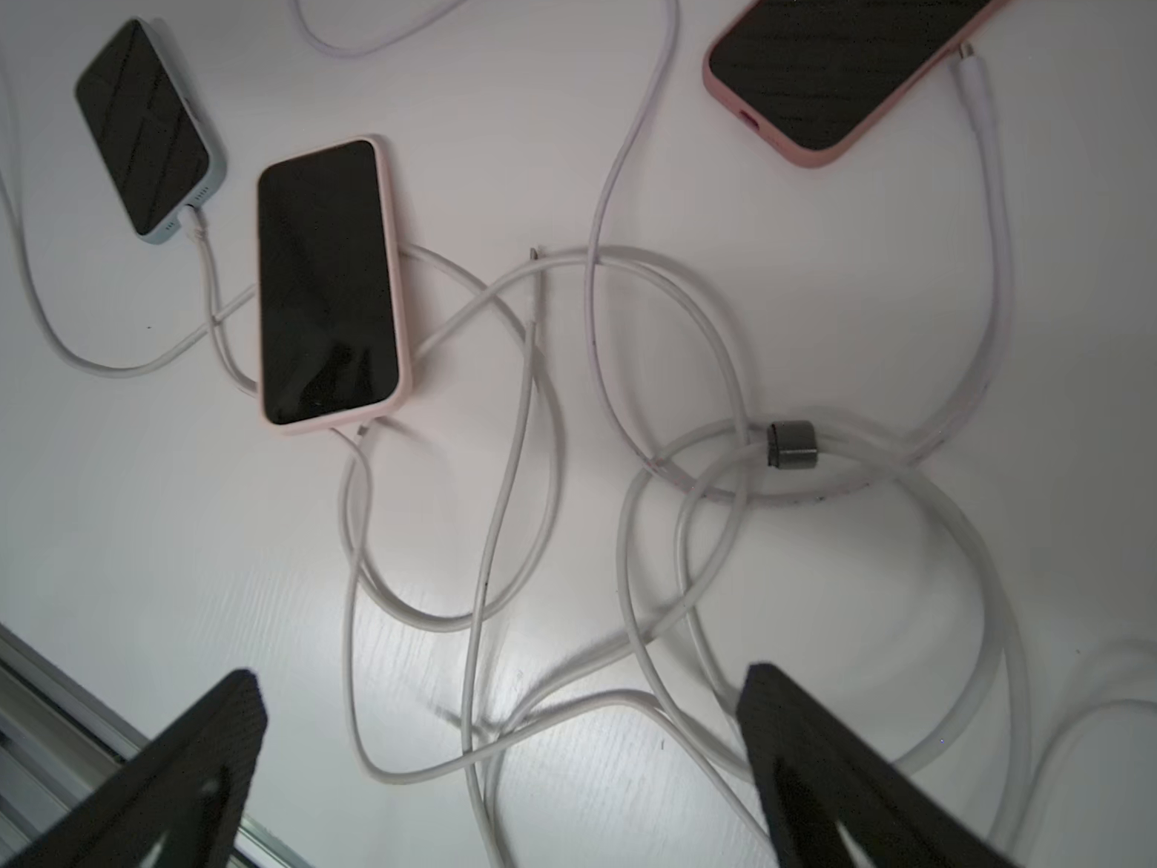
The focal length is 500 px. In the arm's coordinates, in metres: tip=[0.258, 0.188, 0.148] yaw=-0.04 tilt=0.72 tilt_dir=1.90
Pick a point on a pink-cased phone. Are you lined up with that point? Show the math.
Pink-cased phone: pixel (808, 158)
Where the gripper would land if lowered vertically: (603, 601)
Error right in the image: about 0.095 m
Error up in the image: about 0.178 m
Image right, in the arm's axes = (cos(yaw), sin(yaw)) = (cos(-0.04), sin(-0.04)) = (0.999, -0.040)
Image up, in the arm's axes = (-sin(yaw), cos(yaw)) = (0.040, 0.999)
Move = error right * image right + error up * image up = 0.095 * (0.999, -0.040) + 0.178 * (0.040, 0.999) = (0.102, 0.174) m
New position = tip + move = (0.258, 0.188) + (0.102, 0.174) = (0.360, 0.362) m
Distance to move = sqrt(0.102^2 + 0.174^2) = 0.202 m
Lined up (within 0.02 m)? 0.202 >= 0.02, so no
